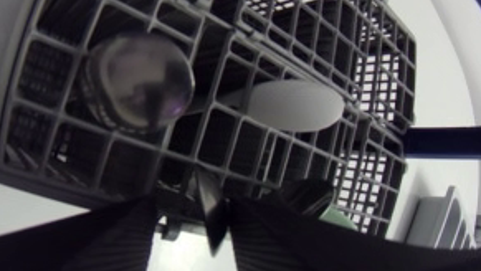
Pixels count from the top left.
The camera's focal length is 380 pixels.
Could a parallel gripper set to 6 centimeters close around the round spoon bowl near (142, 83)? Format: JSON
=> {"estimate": true}
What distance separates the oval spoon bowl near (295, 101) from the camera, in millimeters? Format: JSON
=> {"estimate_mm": 124}
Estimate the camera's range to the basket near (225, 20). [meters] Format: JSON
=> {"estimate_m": 0.133}
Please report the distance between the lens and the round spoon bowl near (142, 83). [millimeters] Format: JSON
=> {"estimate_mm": 99}
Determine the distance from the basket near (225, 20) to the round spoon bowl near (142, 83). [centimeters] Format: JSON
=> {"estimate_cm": 4.9}
